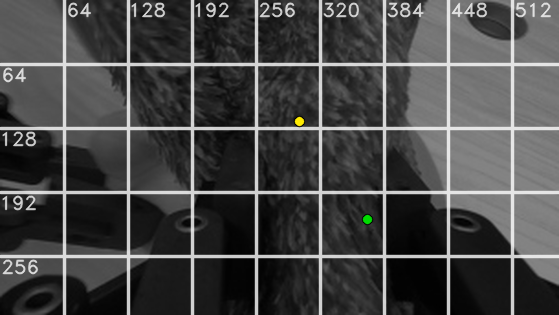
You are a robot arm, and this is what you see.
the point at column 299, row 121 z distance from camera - 78mm.
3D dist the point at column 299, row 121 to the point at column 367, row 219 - 22mm.
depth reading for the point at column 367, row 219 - 75mm.
